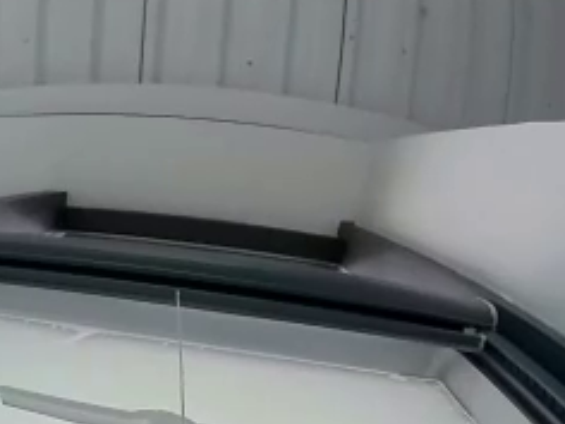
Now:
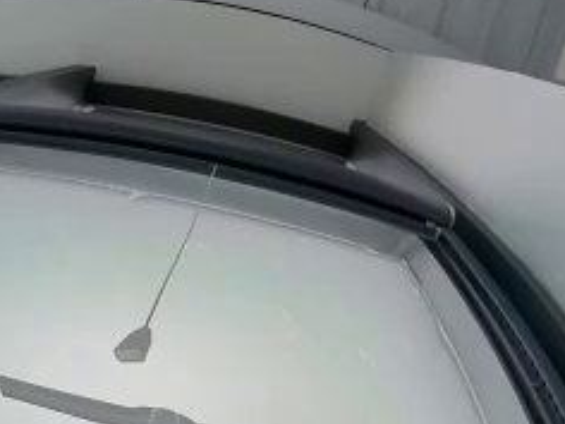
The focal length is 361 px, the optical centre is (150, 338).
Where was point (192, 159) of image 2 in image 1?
[148, 284]
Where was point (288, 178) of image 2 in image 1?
[278, 297]
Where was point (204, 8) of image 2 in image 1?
[173, 123]
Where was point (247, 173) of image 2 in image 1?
[223, 297]
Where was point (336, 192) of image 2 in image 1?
[340, 309]
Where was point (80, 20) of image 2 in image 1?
[50, 144]
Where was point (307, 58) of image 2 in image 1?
[284, 163]
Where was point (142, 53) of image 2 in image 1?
[114, 174]
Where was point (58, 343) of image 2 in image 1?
out of view
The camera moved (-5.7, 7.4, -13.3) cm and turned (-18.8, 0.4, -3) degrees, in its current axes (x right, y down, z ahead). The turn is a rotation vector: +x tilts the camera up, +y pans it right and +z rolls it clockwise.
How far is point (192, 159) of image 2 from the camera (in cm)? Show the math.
Same point in image 1: (148, 284)
Lens distortion: too large to triangulate
Depth by eye ~ 46.6 cm
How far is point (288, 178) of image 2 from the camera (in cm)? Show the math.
Same point in image 1: (278, 297)
Lens distortion: too large to triangulate
Depth by eye ~ 46.6 cm
